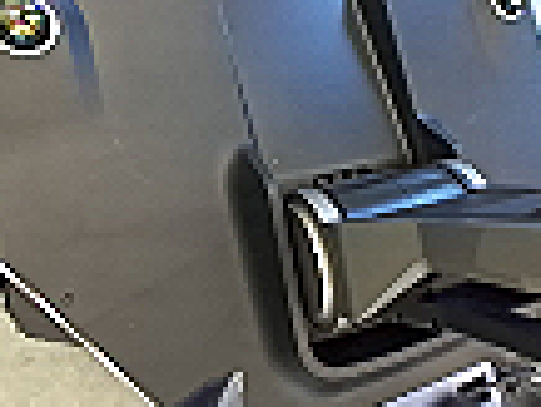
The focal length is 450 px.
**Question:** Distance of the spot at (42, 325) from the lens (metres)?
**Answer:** 0.398 metres

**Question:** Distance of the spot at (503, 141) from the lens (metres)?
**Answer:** 0.525 metres

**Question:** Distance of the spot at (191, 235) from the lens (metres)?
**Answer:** 0.403 metres

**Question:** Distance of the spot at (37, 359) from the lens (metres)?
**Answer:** 0.660 metres

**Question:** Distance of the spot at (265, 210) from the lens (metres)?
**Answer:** 0.388 metres

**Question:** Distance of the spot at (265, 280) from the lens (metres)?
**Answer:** 0.411 metres

